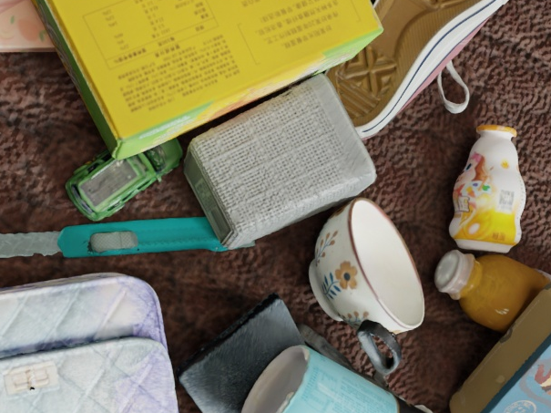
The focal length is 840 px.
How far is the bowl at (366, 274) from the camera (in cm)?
67.6
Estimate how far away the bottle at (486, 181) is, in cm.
73.2
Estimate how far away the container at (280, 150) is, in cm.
63.3
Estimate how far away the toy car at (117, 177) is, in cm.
62.0
